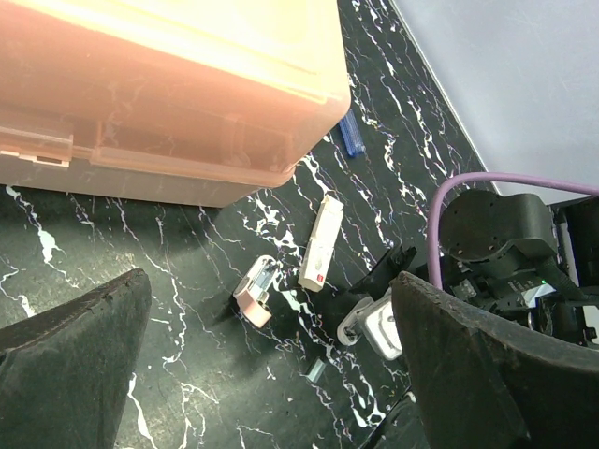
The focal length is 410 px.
The 3D distance between the surface at x=27, y=32 and the surface at x=341, y=268 comes to 403 mm.
As the crow flies, the surface at x=100, y=315 to the surface at x=221, y=347 is 306 mm.
The distance between the lens and the surface at x=539, y=256 is 298 mm.
In camera coordinates, the surface at x=221, y=347 has a depth of 393 mm.
Out of the surface at x=235, y=204 and the surface at x=27, y=32, closest to the camera is the surface at x=27, y=32.
A string stretched from the surface at x=539, y=256 to the surface at x=430, y=308 would measure 229 mm.
The surface at x=100, y=315 appears at a camera distance of 104 mm.
